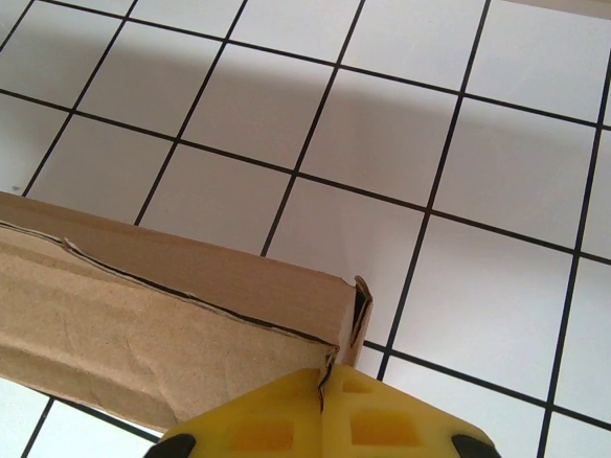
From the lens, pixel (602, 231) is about 27 cm away.
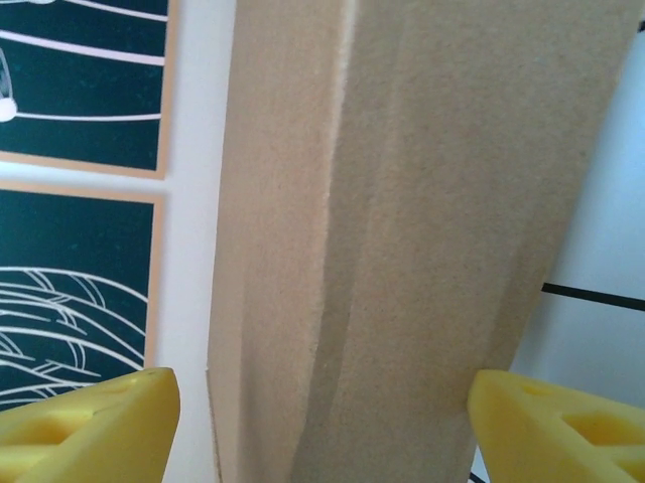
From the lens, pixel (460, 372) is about 10 cm away.
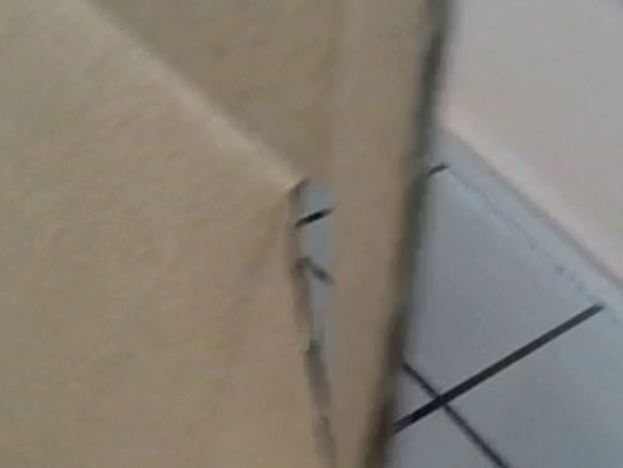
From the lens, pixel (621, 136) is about 41 cm away.
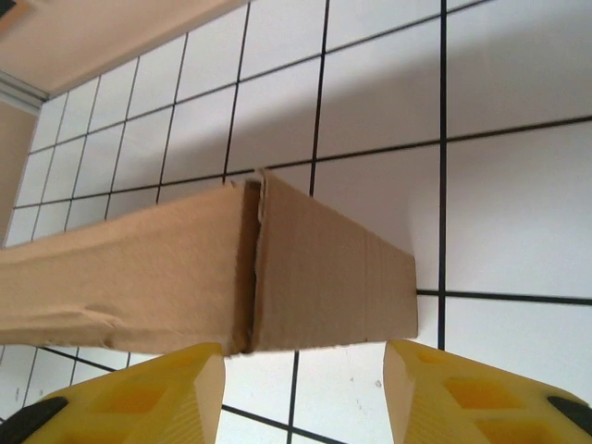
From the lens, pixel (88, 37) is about 53 cm away.
